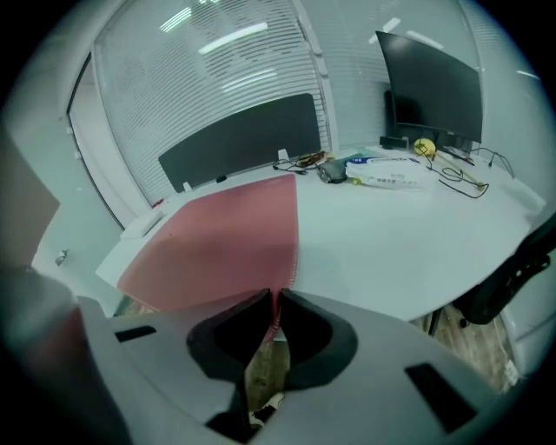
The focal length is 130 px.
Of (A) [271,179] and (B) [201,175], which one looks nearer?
(A) [271,179]

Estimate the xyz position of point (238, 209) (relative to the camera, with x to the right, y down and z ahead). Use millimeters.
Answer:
(-81, -30, 262)

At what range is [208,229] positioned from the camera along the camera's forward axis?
0.766 feet

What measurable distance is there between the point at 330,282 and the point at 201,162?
686 millimetres

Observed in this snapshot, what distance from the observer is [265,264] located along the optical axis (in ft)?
0.48

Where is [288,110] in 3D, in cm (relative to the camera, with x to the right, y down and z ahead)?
(4.0, -42.2, 39.7)

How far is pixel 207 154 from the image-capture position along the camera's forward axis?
0.52 meters

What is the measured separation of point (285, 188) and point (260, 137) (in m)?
0.33

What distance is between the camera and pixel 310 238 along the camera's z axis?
0.17m

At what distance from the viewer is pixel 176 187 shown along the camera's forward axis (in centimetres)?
62.3

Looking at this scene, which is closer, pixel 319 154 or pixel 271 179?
pixel 271 179

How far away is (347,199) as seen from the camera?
0.21m

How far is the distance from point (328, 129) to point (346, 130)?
0.08 metres

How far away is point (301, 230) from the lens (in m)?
0.18

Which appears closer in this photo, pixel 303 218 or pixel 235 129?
pixel 303 218

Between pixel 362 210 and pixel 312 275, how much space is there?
0.13 metres

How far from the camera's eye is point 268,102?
383 mm

